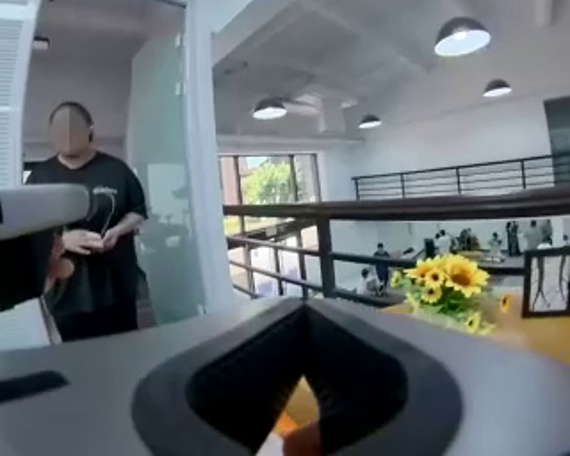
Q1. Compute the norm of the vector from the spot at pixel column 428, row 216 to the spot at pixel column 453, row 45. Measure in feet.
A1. 6 ft

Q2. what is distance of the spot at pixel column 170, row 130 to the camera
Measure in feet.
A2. 5 ft

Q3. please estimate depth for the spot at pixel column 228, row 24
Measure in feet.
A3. 4 ft

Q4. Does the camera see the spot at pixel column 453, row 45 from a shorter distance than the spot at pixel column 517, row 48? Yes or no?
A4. Yes

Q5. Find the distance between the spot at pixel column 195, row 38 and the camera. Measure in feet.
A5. 4 ft

